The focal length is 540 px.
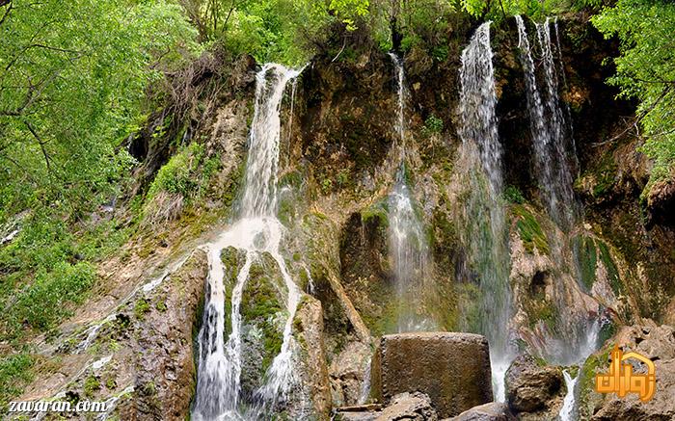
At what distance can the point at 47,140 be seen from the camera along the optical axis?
7793 mm

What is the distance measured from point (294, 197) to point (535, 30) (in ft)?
29.6

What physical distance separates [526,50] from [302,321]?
11.2 m

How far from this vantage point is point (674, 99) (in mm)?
9352

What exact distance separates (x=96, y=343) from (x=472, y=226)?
9488mm

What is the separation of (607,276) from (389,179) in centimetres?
613

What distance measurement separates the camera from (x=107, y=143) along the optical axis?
856 cm

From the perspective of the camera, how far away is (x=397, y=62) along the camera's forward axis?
16328mm

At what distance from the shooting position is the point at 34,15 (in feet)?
24.6

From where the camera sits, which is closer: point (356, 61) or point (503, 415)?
point (503, 415)

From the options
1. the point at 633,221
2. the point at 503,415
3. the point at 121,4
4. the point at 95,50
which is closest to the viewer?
the point at 503,415

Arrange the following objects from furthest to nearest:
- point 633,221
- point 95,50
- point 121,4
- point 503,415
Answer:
point 633,221 → point 121,4 → point 95,50 → point 503,415

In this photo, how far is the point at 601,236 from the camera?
14516mm

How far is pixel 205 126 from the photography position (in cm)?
1476

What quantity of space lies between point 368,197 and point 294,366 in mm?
6689

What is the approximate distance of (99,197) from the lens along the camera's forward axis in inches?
322

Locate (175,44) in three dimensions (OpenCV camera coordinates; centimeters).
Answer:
(-457, -466, 1508)

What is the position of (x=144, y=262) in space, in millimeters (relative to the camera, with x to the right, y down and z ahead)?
(-4064, 1095, 11273)

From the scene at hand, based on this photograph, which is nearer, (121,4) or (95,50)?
(95,50)

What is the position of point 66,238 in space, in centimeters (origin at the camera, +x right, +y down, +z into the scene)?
(-390, 40, 771)

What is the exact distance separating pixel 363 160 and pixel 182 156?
4.91m

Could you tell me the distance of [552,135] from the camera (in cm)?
1574

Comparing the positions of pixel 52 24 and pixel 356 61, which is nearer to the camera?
pixel 52 24
